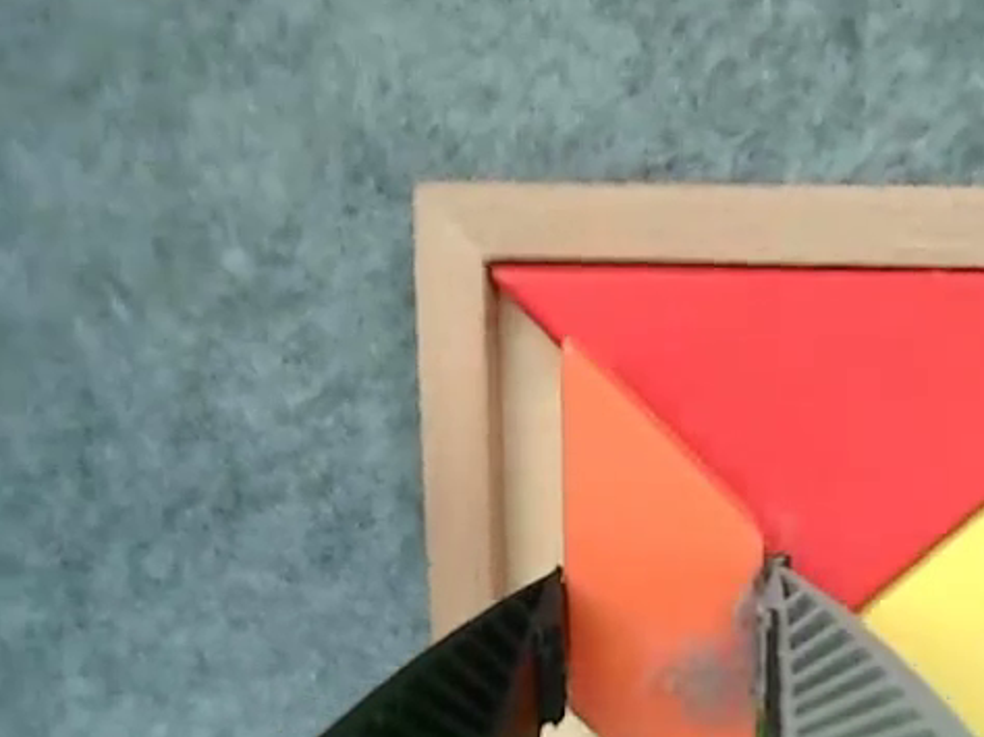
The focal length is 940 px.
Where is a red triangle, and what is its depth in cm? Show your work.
Position in the image: (866, 403)
Endpoints: (862, 603), (867, 273)
Size in the image = √((867 − 862)² + (603 − 273)²) = 330 px
Physical size ≈ 4.5 cm
Depth = focal length × physical size ÷ size in the image = 940 × 4.5 ÷ 330 = 12.8 cm
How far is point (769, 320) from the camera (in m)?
0.124
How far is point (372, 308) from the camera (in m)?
0.139
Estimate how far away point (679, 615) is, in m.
0.128
